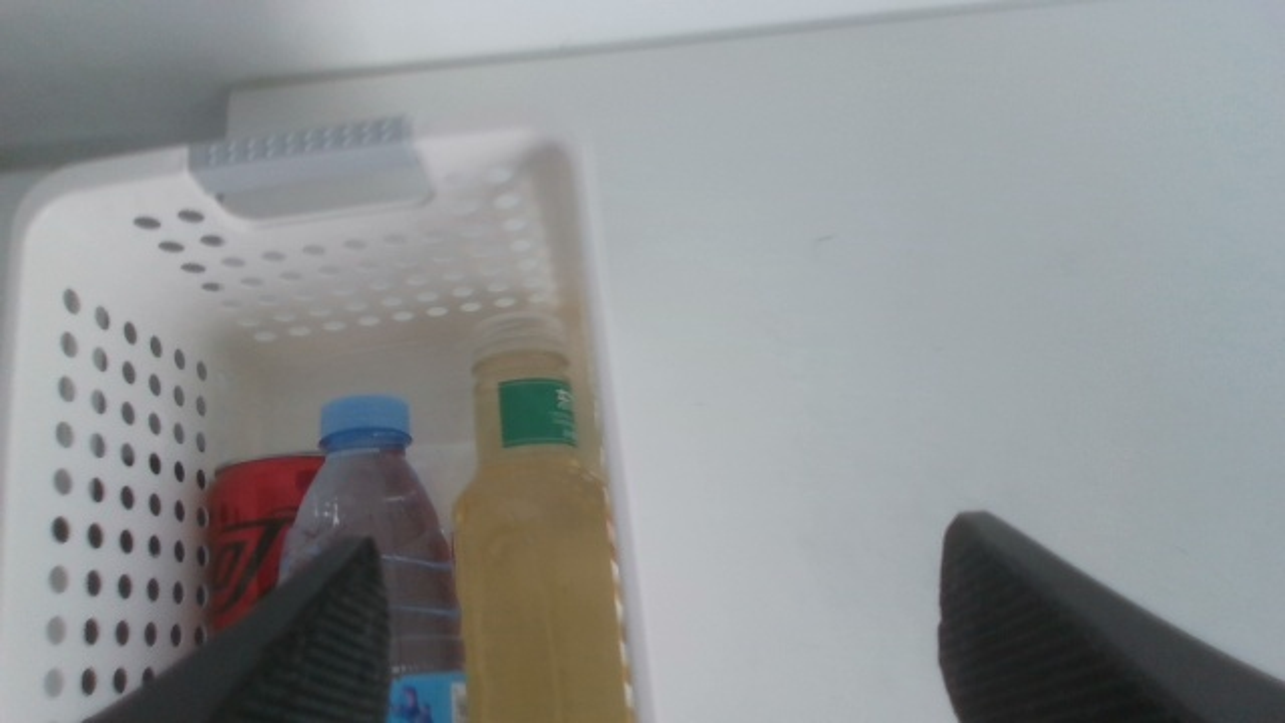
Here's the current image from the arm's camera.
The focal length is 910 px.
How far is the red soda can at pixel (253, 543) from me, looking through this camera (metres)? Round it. approximately 0.34 m
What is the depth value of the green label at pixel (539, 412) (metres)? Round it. approximately 0.34 m
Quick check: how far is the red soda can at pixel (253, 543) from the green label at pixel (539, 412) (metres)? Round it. approximately 0.12 m
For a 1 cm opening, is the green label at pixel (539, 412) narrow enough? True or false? false
